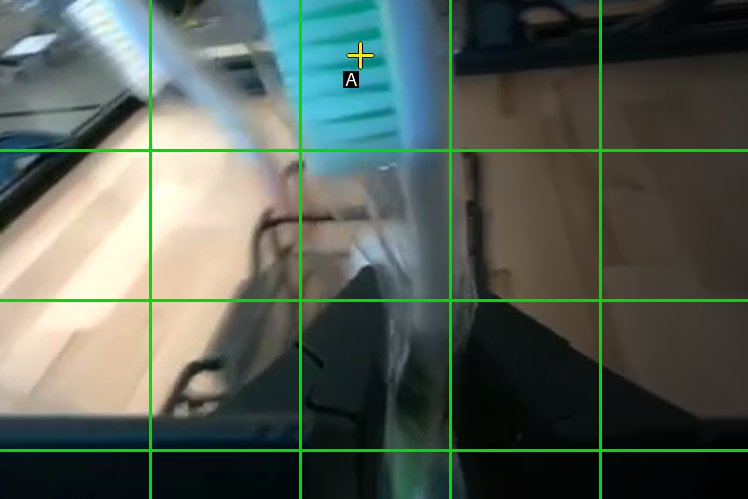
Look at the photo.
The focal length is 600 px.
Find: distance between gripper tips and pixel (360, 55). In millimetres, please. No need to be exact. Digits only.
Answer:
49
